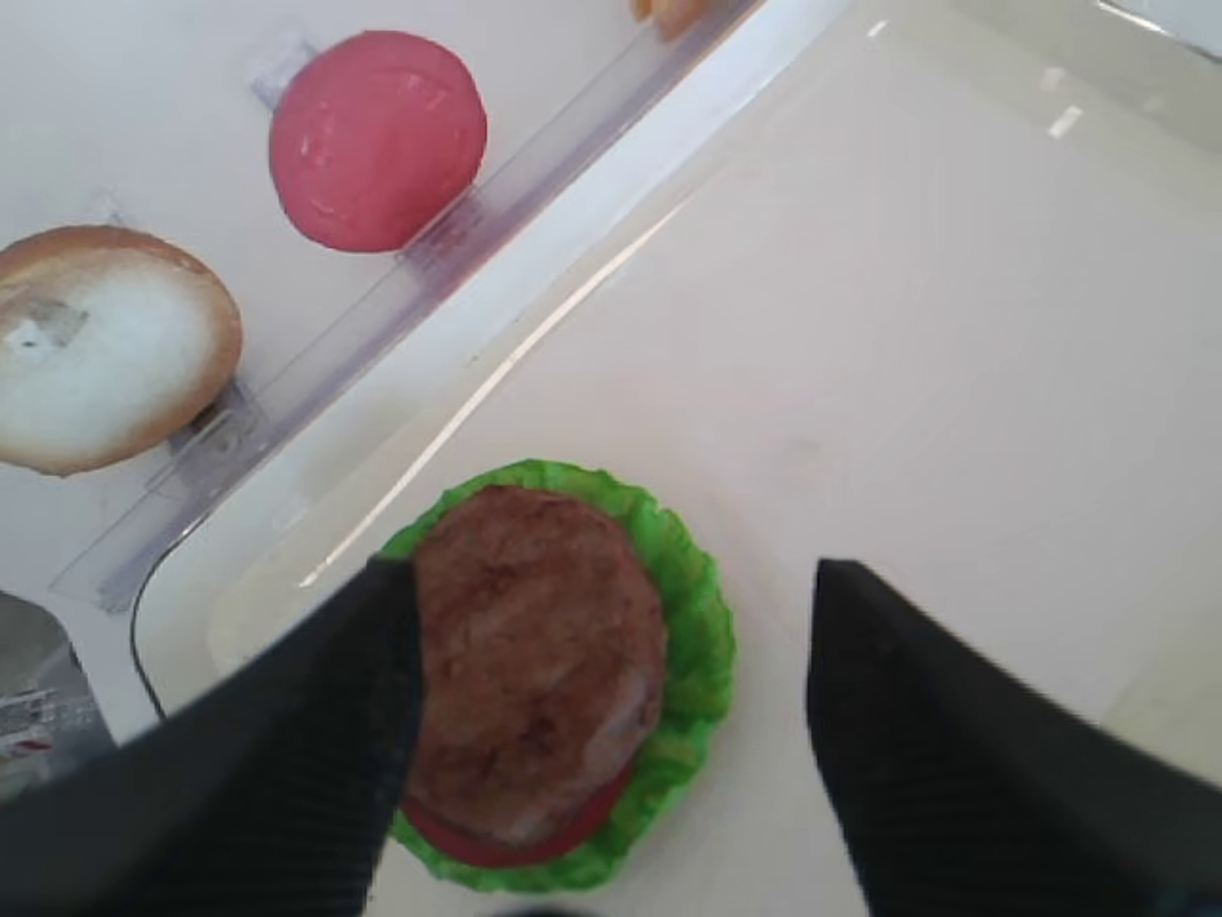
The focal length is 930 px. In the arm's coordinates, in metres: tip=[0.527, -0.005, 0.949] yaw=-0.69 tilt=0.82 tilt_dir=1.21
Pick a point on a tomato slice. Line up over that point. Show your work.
Tomato slice: pixel (472, 851)
Going straight down, the gripper lands at: (790, 723)
Offset right in the picture ≈ -0.080 m
Offset up in the picture ≈ -0.032 m
Picture right, in the arm's axes = (cos(yaw), sin(yaw)) = (cos(-0.69), sin(-0.69)) = (0.771, -0.637)
Picture up, in the arm's axes = (-sin(yaw), cos(yaw)) = (0.637, 0.771)
Move = offset right * picture right + offset up * picture up = -0.080 * (0.771, -0.637) + (-0.032) * (0.637, 0.771) = (-0.082, 0.026) m
New position = tip + move = (0.527, -0.005) + (-0.082, 0.026) = (0.445, 0.021) m
Distance to move = sqrt((-0.082)^2 + 0.026^2) = 0.086 m
Lined up already (within 0.02 m)? 0.086 >= 0.02, so no
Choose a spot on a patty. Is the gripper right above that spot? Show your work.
Patty: pixel (541, 602)
Going straight down, the gripper lands at: (790, 723)
Offset right in the picture ≈ -0.053 m
Offset up in the picture ≈ 0.026 m
Picture right, in the arm's axes = (cos(yaw), sin(yaw)) = (cos(-0.69), sin(-0.69)) = (0.771, -0.637)
Picture up, in the arm's axes = (-sin(yaw), cos(yaw)) = (0.637, 0.771)
Move = offset right * picture right + offset up * picture up = -0.053 * (0.771, -0.637) + 0.026 * (0.637, 0.771) = (-0.024, 0.054) m
New position = tip + move = (0.527, -0.005) + (-0.024, 0.054) = (0.503, 0.049) m
Distance to move = sqrt((-0.024)^2 + 0.054^2) = 0.059 m
Lined up (within 0.02 m)? 0.059 >= 0.02, so no
